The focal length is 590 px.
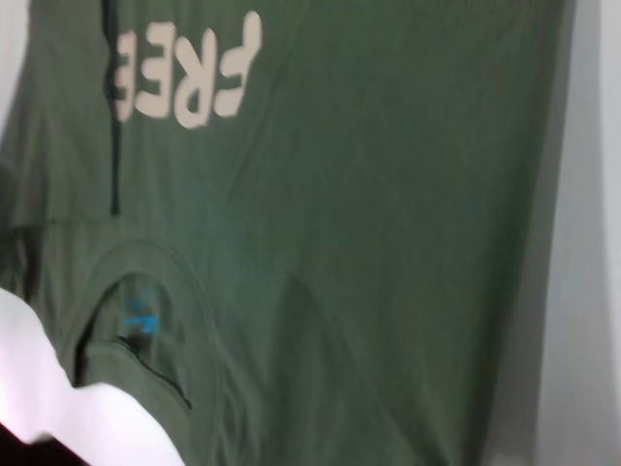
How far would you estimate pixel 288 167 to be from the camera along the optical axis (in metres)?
0.268

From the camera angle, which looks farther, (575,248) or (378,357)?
(378,357)

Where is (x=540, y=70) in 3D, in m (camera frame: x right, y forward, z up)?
(0.072, 0.190, 0.053)

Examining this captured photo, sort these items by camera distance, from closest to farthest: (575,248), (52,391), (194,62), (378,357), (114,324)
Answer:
1. (575,248)
2. (378,357)
3. (194,62)
4. (114,324)
5. (52,391)

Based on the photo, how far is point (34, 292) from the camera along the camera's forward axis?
46.8 centimetres

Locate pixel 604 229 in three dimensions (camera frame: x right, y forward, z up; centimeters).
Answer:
(8.7, 17.9, 0.2)

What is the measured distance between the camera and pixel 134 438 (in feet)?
1.219

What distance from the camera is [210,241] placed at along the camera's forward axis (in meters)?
0.311

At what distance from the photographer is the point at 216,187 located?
1.011 feet

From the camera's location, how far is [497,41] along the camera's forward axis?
0.656 feet

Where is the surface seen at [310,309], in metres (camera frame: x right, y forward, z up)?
(-0.003, 0.259, -0.032)

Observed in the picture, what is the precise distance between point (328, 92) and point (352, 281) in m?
0.081

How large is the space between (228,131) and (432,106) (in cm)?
12.2

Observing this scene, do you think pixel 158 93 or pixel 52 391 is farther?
pixel 52 391

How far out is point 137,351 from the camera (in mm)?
362

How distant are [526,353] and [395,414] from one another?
58 mm

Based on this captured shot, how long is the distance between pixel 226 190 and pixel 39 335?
0.896ft

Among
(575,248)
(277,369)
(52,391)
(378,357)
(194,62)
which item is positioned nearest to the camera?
(575,248)

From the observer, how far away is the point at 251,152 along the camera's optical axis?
0.943 ft

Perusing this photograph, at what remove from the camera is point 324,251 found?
0.830 ft

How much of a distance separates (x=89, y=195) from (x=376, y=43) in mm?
254

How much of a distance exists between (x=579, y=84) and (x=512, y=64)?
2.3 cm
